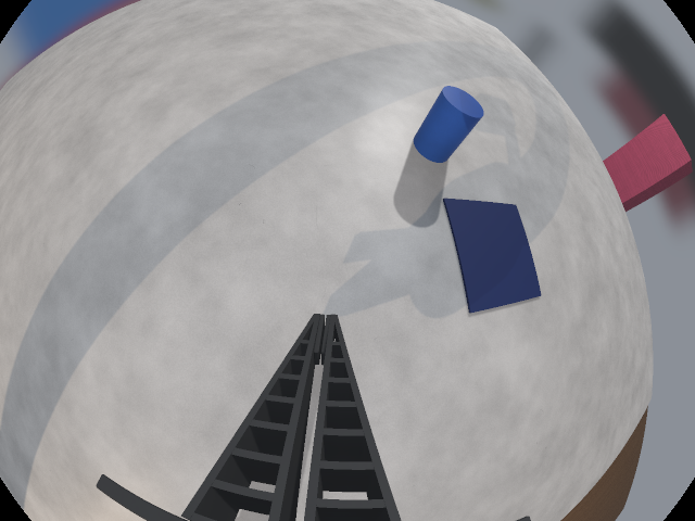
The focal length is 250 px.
Prompt: Estimate depth: the cylinder located at (447, 124). Answer in cm.
Response: Estimated at 15.0 cm.

Prompt: hey which is further back, point (616, 267) or the tile located at (492, 253)
Response: That's point (616, 267).

Prompt: Check whether the distance from the camera to point (301, 72) exceeds 38 cm.
Response: nope

